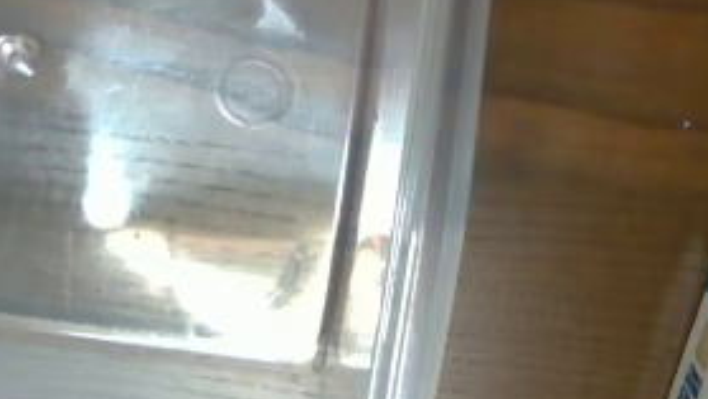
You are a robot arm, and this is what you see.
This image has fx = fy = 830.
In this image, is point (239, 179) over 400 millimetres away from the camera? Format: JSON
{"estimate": false}

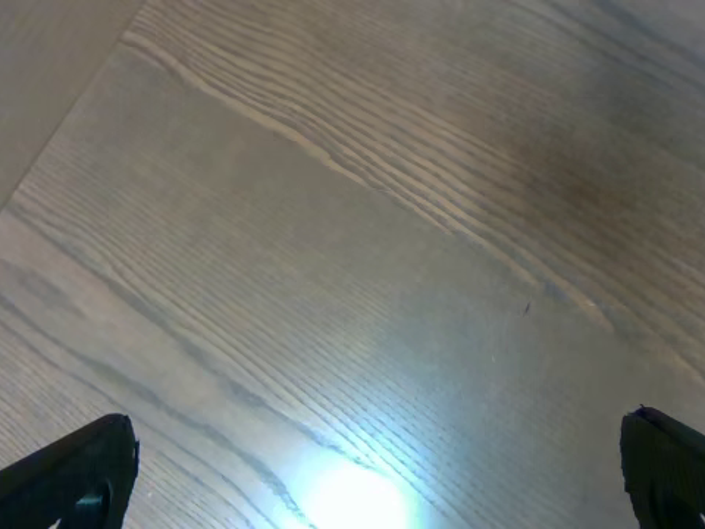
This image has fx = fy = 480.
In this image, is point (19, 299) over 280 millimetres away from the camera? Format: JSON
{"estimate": true}

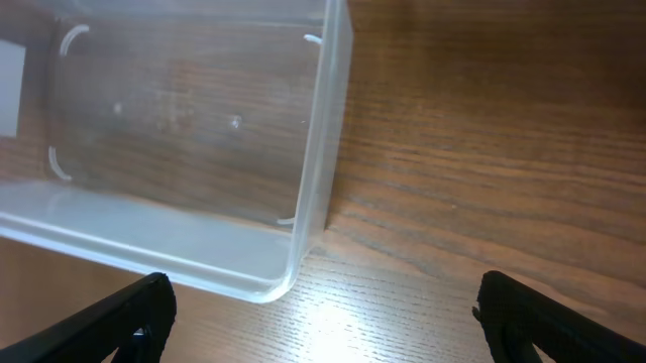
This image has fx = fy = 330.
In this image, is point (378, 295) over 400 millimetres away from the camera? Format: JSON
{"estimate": false}

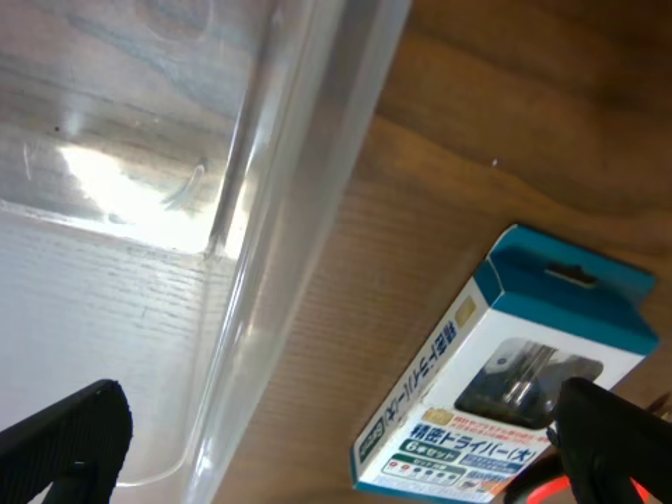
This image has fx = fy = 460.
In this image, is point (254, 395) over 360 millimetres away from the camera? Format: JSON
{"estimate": false}

